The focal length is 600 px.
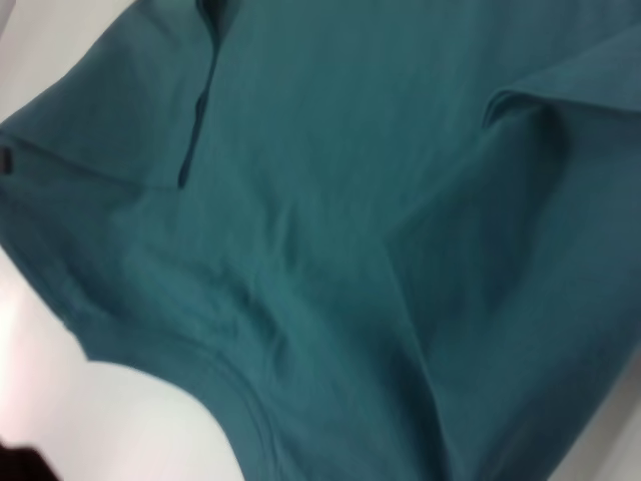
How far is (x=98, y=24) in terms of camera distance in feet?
1.901

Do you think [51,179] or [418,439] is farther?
[51,179]

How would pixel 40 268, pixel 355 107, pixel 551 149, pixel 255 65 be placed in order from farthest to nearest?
pixel 40 268
pixel 255 65
pixel 355 107
pixel 551 149

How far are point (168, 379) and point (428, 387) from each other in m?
0.181

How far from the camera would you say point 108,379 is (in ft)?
1.374

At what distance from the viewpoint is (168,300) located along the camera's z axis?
1.295ft

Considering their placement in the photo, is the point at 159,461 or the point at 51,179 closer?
the point at 159,461

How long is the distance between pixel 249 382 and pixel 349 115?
15.9cm

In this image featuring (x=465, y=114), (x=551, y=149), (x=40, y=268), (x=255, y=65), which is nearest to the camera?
(x=551, y=149)

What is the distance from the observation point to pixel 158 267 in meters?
0.403

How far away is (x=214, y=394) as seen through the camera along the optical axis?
34.8 cm

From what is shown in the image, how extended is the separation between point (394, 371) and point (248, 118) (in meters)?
0.201

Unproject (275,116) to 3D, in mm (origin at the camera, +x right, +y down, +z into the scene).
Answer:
(-32, -79, 381)

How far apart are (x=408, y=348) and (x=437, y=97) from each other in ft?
0.415

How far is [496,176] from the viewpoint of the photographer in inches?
10.48

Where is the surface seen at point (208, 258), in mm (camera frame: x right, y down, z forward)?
(-75, 9, 383)

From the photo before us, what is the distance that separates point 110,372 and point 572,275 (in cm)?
31.0

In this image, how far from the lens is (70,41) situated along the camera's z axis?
60.9 cm

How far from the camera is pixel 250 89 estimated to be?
1.331 feet

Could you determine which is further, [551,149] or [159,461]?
[159,461]

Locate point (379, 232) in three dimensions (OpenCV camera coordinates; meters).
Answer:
(0.027, -0.005, 0.308)

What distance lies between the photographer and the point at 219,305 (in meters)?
0.360

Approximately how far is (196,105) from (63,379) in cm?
22.3
